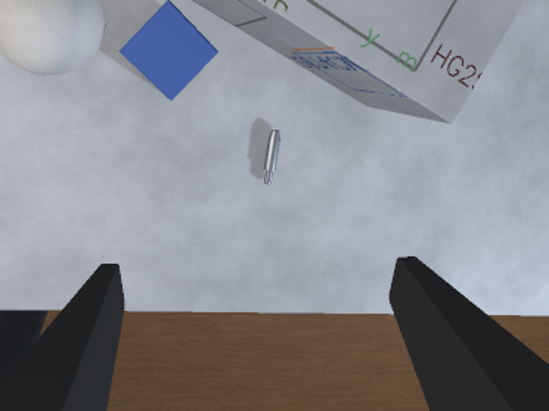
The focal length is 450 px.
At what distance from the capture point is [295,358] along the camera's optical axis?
158.9 cm

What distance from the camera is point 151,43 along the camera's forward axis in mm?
246

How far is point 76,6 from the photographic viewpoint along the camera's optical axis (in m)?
0.214

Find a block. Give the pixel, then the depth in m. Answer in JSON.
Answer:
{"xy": [168, 50], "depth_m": 0.251}

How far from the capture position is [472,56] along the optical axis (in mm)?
253

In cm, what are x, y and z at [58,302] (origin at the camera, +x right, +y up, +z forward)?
(-15.9, -7.0, 32.2)

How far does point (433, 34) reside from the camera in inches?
9.49

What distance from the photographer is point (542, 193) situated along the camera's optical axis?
429 mm

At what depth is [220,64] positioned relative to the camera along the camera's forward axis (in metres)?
0.303

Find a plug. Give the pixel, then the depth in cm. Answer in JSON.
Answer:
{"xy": [272, 155], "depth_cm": 32.8}

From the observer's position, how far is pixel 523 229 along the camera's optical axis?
43.5 centimetres

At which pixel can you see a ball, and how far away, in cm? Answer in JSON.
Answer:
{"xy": [43, 16], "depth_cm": 20.6}
